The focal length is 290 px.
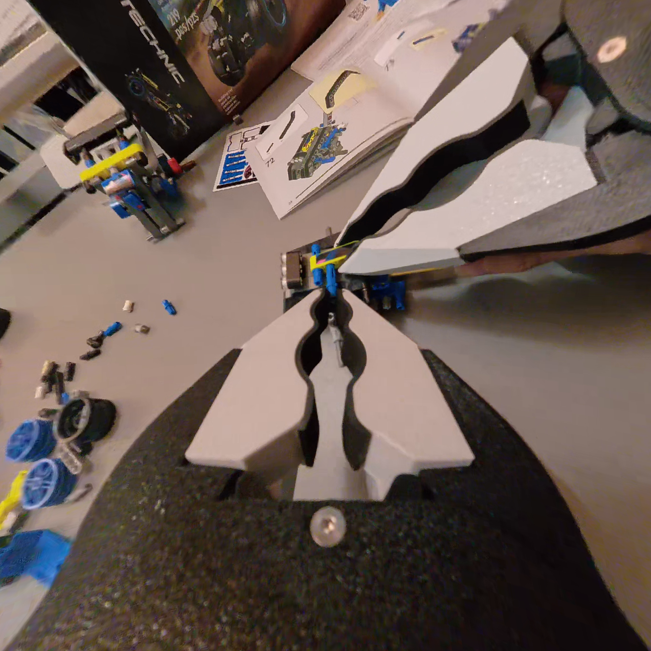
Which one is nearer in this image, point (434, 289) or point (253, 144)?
point (434, 289)

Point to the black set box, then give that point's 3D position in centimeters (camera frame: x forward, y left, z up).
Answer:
(162, 61), at (25.3, 13.8, 22.5)

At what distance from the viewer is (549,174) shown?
8.9 centimetres

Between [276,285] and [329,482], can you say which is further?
[276,285]

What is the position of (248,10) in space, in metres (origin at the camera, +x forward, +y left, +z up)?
(0.269, 0.069, 0.287)

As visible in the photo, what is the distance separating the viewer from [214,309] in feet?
0.76

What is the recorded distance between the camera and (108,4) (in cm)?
21.7

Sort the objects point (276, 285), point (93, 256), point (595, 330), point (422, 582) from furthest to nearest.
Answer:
point (93, 256) → point (276, 285) → point (595, 330) → point (422, 582)

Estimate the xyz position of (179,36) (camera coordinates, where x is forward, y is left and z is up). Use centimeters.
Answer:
(25.0, 12.3, 24.4)

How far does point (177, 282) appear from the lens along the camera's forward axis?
0.837ft

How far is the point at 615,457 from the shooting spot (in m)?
0.13

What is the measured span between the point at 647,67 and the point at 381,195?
3.20 inches

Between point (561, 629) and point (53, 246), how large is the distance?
0.47 m

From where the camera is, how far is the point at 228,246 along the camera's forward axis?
252mm

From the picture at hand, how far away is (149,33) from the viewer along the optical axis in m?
0.24

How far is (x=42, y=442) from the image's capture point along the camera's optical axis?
0.22 metres

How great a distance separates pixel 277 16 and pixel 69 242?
31.8 cm

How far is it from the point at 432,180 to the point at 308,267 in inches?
2.97
